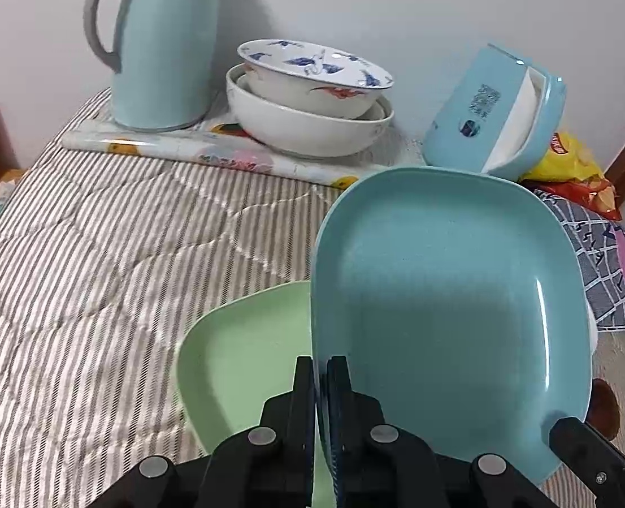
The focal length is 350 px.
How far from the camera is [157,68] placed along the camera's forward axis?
0.305 metres

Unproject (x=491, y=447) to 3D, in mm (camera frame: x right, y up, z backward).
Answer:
(84, -89, -128)

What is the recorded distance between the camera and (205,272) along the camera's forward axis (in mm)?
266

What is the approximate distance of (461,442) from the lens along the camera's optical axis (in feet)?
0.427

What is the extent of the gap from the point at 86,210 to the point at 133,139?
0.305 ft

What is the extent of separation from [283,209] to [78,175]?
22.2cm

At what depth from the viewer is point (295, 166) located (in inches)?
13.68

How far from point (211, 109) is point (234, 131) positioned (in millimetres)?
65

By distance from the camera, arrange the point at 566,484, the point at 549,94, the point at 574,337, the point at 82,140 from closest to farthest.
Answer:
the point at 574,337
the point at 566,484
the point at 549,94
the point at 82,140

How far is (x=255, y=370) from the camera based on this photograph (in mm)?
219

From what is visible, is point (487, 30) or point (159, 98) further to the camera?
point (487, 30)

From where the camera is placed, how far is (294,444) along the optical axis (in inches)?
2.87

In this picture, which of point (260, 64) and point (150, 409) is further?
point (260, 64)

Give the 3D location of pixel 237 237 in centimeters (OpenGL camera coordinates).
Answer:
(-6.5, 1.5, -29.6)

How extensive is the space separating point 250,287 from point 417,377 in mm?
163

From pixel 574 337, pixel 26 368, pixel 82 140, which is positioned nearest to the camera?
pixel 574 337

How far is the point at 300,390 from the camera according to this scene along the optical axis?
9.4 centimetres

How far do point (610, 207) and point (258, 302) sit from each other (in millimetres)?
546

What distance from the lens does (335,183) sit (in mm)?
359

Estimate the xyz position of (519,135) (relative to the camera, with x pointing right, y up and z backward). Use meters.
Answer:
(0.235, 0.140, -0.332)

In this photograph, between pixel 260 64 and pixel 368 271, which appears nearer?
pixel 368 271

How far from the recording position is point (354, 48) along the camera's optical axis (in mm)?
425

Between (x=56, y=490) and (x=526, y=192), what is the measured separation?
318mm
